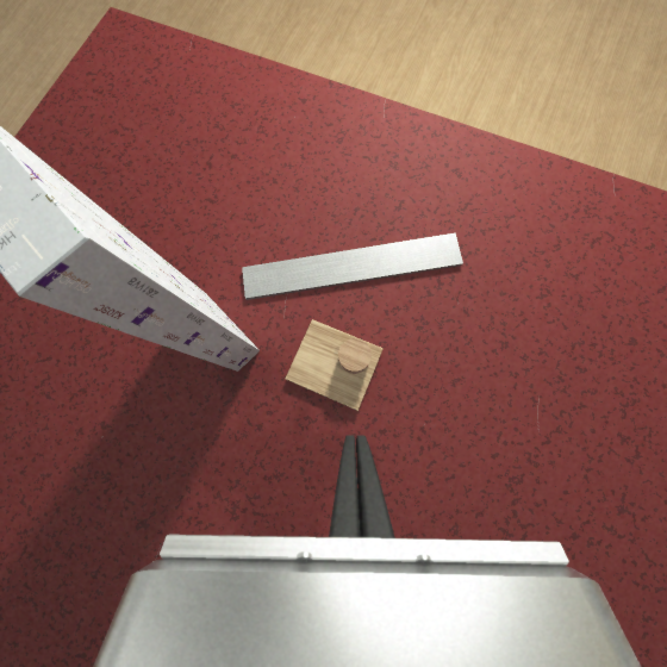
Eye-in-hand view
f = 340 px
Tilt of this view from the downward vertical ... 13 degrees
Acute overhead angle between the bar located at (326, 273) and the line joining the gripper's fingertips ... 10 degrees
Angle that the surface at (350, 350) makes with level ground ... 0 degrees
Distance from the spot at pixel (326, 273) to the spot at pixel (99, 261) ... 244 millimeters
